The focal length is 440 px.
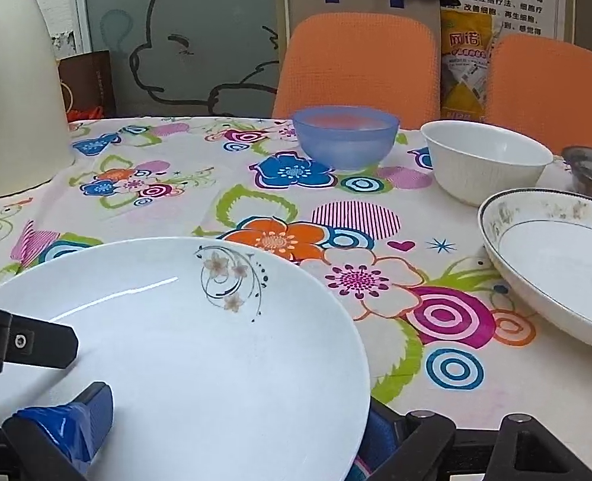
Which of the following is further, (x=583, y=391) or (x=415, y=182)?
(x=415, y=182)

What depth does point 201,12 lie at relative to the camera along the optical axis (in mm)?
1424

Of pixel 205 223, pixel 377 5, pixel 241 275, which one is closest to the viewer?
pixel 241 275

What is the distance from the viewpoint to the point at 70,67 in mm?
1432

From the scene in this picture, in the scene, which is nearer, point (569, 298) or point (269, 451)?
point (269, 451)

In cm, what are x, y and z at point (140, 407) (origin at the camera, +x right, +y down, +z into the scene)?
(-5.6, 6.1, 14.8)

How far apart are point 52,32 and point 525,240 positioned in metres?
2.03

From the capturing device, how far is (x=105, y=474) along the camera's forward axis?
122 millimetres

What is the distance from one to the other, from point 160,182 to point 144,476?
32.5cm

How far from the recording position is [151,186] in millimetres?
401

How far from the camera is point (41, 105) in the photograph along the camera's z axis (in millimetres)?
408

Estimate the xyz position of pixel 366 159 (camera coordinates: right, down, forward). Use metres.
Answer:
(0.063, -0.072, 0.385)

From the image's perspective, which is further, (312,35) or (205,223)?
(312,35)

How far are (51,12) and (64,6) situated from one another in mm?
89

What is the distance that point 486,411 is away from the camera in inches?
6.91

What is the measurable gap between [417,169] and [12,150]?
40.8 centimetres

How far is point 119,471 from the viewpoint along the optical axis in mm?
124

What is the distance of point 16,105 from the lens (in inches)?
14.85

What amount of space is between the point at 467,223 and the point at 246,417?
235mm

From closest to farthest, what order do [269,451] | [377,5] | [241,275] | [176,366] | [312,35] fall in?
[269,451], [176,366], [241,275], [312,35], [377,5]

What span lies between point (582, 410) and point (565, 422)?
0.050 feet

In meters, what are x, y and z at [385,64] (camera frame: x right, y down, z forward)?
(0.195, -0.368, 0.867)

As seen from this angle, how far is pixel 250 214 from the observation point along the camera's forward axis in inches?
13.19
